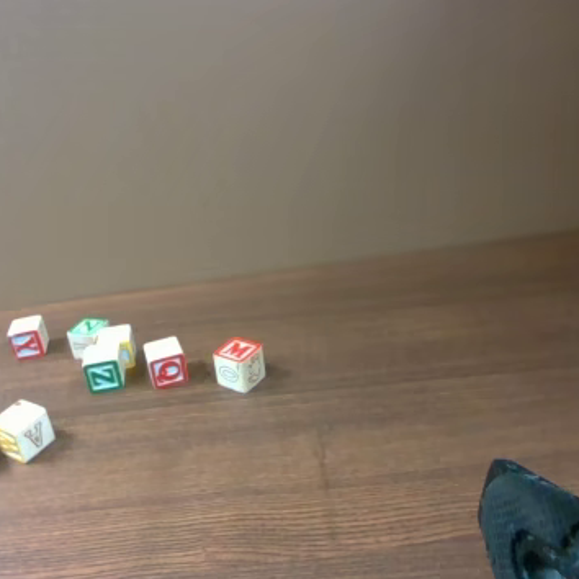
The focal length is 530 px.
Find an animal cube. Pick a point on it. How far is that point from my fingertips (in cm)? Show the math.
Where the fingertips would meet: pixel (224, 484), depth: about 9.5 cm
Animal cube: pixel (22, 427), depth: about 38.1 cm
Ahead = object depth - fingertip depth = 38.1 - 9.5 = 28.6 cm
Right of the fingertips: about -14.7 cm
Down from the fingertips: about 6.5 cm
Straight-line distance = sqrt(ahead^2 + right^2 + down^2) = sqrt(28.6^2 + (-14.7)^2 + 6.5^2) = 32.8 cm
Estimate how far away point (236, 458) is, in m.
0.364
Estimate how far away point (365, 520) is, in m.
0.305
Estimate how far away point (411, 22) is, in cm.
53.4
